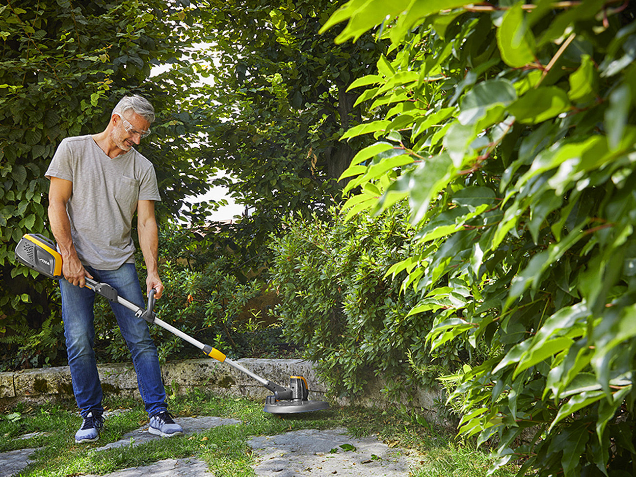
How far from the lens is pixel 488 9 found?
0.72 m

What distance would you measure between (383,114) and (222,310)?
2.38m

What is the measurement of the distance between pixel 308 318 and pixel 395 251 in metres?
1.01

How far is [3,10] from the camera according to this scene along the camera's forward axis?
4150 millimetres

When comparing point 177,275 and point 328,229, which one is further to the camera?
point 177,275

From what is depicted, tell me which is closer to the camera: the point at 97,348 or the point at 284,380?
the point at 284,380

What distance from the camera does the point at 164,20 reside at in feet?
17.0

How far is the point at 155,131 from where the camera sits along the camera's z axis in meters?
4.66

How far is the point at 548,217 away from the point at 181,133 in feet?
13.2

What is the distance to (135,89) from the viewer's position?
4.46 m

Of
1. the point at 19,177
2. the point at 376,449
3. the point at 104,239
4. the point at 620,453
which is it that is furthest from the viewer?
the point at 19,177

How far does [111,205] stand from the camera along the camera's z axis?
347cm

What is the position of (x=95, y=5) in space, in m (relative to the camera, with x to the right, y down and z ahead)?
(-2.17, -2.28, 4.77)

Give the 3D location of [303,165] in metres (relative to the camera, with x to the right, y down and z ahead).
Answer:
(-0.15, -0.77, 5.14)

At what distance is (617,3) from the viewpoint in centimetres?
74

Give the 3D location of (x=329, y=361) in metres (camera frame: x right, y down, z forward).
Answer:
(0.08, 0.84, 3.33)

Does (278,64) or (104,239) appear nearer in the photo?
(104,239)

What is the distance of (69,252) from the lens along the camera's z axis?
3.21 meters

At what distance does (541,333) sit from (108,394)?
4467mm

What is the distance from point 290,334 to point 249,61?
2.89m

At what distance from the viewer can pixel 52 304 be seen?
496 centimetres

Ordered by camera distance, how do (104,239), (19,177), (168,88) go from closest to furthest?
(104,239)
(19,177)
(168,88)

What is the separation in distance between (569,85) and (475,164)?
196 millimetres
